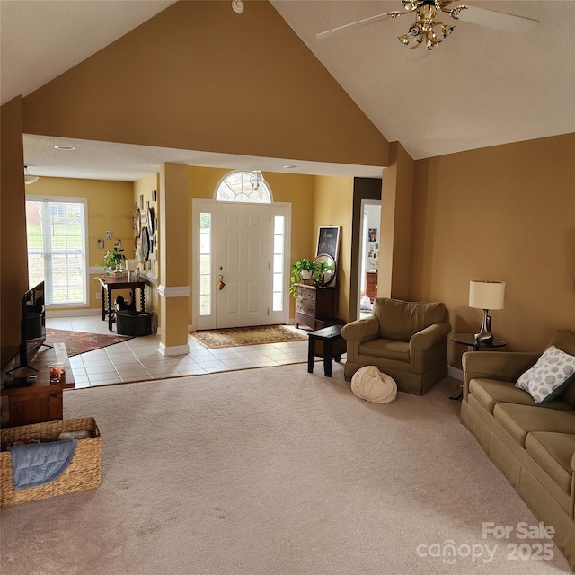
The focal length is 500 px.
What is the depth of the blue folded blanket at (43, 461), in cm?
289.8
